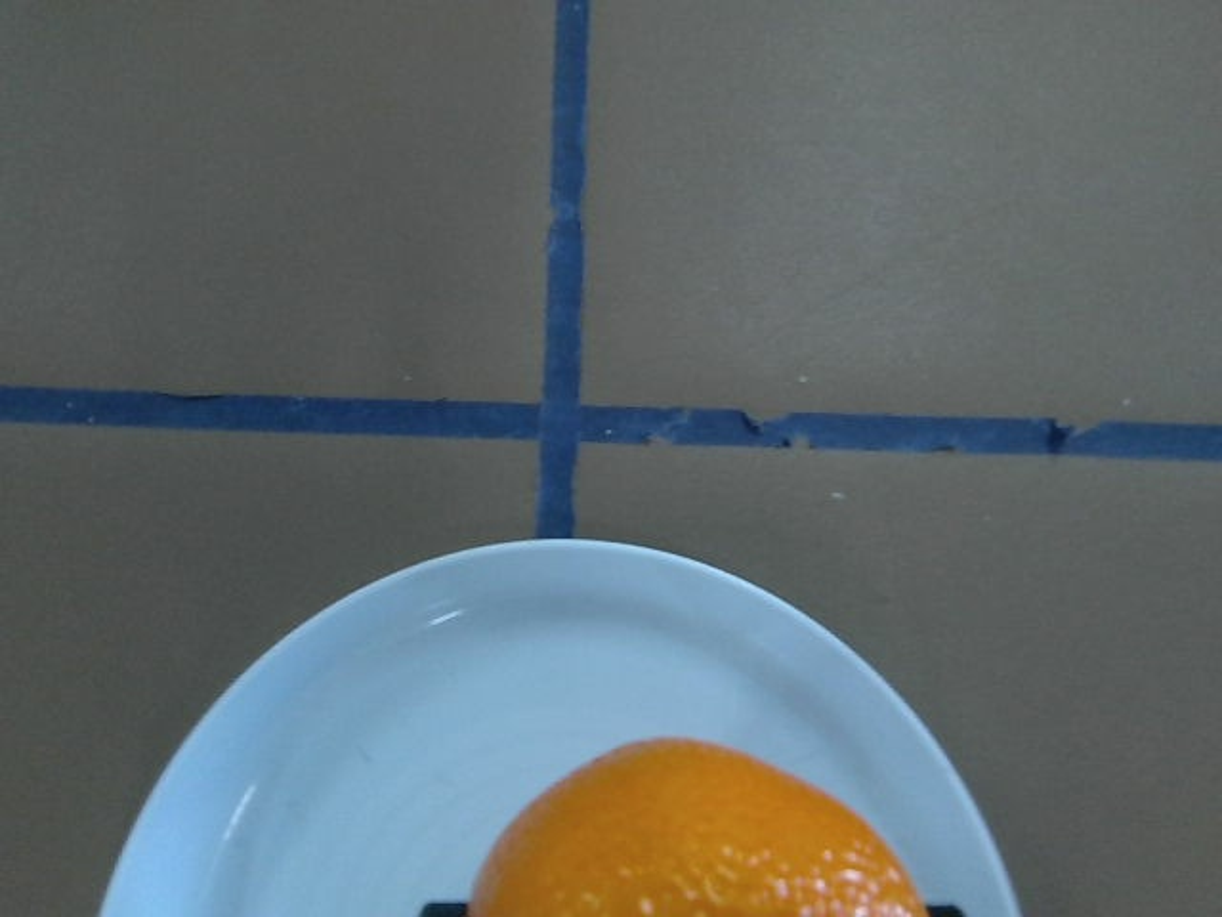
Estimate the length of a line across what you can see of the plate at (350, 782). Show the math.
Actual size ≈ 15.9 cm
Edge pixels: (195, 728), (925, 728)
Apparent size = 925 - 195 = 730 px
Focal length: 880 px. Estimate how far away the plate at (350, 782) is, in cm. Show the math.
Depth = focal length · actual size / apparent size = 880 · 15.9 / 730 = 19.2 cm
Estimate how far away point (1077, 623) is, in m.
0.21
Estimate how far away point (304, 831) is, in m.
0.20
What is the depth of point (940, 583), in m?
0.22
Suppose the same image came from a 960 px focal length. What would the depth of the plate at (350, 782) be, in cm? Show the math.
Depth = focal length · actual size / apparent size = 960 · 15.9 / 730 = 20.9 cm
